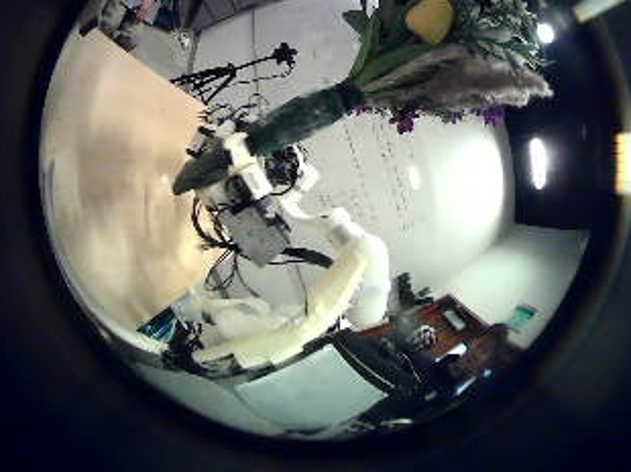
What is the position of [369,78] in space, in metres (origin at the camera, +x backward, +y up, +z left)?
(-0.062, 0.101, -0.039)

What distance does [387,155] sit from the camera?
932 millimetres

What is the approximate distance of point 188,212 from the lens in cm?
49.5

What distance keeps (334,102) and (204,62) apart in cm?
195.2

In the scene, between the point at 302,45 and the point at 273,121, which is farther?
the point at 302,45

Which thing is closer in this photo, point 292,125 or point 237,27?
point 292,125

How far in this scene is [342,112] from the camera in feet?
0.313

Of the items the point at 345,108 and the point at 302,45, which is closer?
the point at 345,108

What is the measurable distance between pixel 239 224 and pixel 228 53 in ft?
5.918

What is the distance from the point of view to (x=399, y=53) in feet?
0.130

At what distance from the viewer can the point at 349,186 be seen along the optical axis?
1.022 m

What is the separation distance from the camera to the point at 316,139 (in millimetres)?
924

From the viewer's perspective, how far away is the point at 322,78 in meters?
0.719

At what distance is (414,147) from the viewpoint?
0.896m

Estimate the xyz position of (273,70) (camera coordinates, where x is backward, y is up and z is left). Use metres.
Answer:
(-0.697, 1.245, 0.368)

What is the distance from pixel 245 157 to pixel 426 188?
1.288 meters

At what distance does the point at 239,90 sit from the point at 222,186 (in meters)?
1.355

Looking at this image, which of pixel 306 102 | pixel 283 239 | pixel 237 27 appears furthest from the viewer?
pixel 237 27

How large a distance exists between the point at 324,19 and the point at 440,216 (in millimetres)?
2168

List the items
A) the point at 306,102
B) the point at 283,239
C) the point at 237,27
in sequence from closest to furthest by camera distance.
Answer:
the point at 306,102 → the point at 283,239 → the point at 237,27

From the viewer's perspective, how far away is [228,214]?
13.9cm

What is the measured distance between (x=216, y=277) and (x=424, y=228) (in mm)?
1839

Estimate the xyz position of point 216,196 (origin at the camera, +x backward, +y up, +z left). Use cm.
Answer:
(-18.1, 4.0, 13.0)
